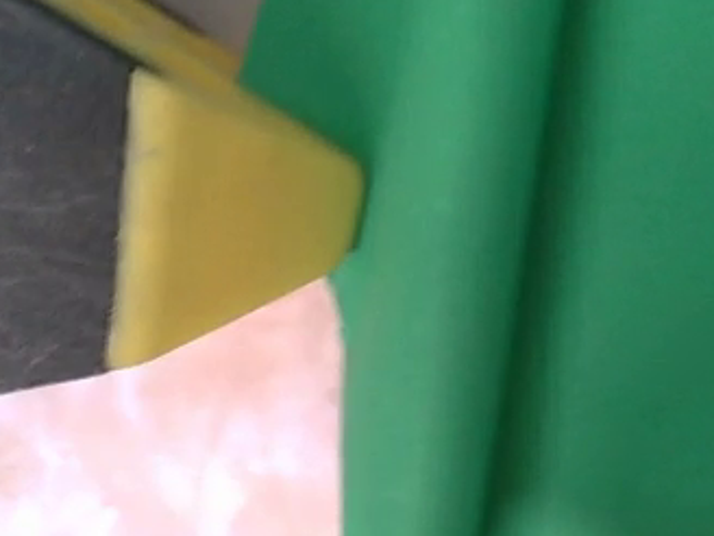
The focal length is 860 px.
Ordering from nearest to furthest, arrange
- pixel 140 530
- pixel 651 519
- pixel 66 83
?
1. pixel 66 83
2. pixel 651 519
3. pixel 140 530

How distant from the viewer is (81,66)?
0.080m

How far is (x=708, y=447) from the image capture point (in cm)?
9.9

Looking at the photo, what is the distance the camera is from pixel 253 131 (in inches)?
3.74

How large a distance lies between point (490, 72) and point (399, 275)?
0.092 feet

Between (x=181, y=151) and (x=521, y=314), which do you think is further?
(x=521, y=314)

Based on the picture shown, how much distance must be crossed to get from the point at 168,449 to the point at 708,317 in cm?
9.9

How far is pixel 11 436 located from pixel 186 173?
0.413 ft

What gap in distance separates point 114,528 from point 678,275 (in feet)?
0.400

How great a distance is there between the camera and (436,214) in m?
0.112

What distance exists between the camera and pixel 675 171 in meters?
0.099

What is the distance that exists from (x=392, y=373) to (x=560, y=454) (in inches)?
0.98

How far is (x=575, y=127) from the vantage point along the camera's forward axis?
0.106m

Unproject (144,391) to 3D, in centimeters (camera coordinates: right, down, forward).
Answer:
(-4.0, 2.3, 15.9)

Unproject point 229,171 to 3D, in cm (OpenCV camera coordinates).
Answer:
(-1.4, -1.0, 9.4)

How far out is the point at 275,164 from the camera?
10.0 cm

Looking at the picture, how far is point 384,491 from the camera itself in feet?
0.401

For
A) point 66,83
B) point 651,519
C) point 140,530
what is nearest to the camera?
point 66,83

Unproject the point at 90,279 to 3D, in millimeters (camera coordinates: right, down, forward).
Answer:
(-28, 1, 88)

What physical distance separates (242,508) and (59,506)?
0.186 ft

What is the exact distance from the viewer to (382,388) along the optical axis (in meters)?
0.120

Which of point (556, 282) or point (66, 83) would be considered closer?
point (66, 83)

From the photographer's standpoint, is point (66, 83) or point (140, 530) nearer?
point (66, 83)
